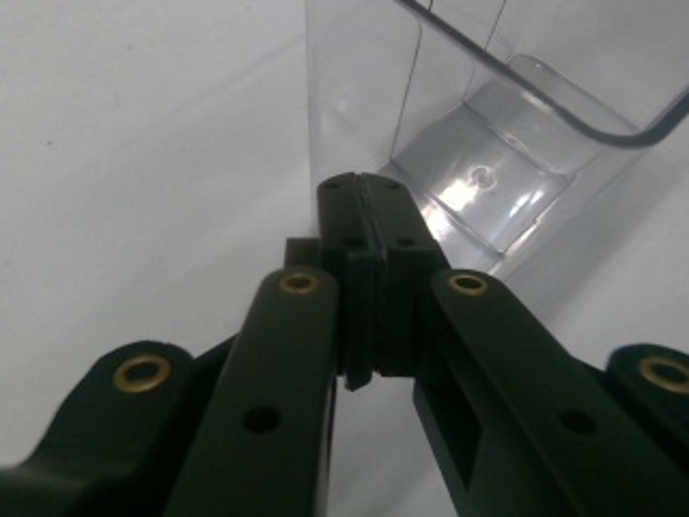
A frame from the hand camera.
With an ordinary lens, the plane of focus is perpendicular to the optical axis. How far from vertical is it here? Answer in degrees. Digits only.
65
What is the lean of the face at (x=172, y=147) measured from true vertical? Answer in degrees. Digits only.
90
